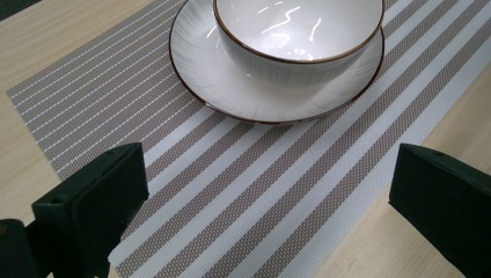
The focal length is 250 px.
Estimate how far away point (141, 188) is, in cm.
8.7
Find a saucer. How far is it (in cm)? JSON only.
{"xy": [256, 102], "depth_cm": 21.3}
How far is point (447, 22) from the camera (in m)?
0.253
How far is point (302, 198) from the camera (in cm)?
18.5
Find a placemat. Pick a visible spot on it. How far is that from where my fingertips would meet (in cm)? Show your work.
Where the fingertips would meet: pixel (266, 155), depth ≈ 11.4 cm
Placemat: pixel (264, 189), depth ≈ 19.0 cm
Ahead = object depth - fingertip depth = 19.0 - 11.4 = 7.6 cm
Right of the fingertips ≈ 0.5 cm
Down from the fingertips ≈ 3.0 cm
Distance = sqrt(ahead^2 + right^2 + down^2) = sqrt(7.6^2 + 0.5^2 + 3.0^2) = 8.2 cm
